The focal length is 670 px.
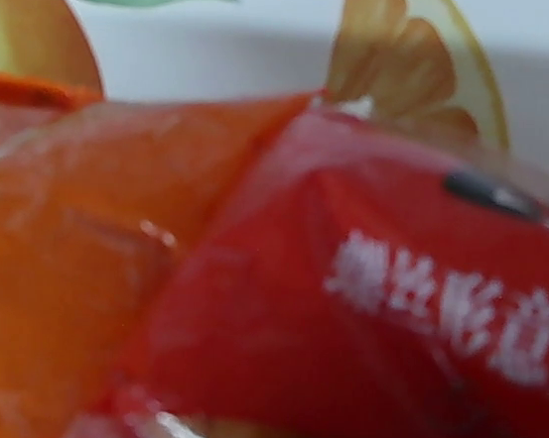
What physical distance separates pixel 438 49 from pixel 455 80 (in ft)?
0.073

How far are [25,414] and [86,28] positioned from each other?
0.380 metres

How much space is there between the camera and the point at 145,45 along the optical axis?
1.438ft

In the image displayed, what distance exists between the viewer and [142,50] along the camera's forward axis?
0.444 meters

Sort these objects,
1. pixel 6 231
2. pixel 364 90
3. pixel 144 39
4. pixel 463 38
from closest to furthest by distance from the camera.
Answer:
pixel 6 231 → pixel 463 38 → pixel 364 90 → pixel 144 39

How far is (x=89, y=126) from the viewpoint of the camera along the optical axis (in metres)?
0.175

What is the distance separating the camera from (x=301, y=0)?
1.164ft

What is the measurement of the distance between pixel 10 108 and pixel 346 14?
0.678 ft

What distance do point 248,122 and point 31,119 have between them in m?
0.070

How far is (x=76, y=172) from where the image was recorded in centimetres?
15.8

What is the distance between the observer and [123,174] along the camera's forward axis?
158 millimetres

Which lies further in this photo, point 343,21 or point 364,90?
point 364,90

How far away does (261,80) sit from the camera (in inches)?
16.43

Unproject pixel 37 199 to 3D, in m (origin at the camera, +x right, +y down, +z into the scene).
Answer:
(-0.057, -0.004, 0.153)

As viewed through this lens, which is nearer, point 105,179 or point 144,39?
point 105,179

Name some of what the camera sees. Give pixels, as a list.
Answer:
- red bag (534, 329)

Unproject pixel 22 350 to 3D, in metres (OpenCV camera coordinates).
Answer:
(-0.055, 0.028, 0.133)

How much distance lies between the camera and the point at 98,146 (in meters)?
0.165
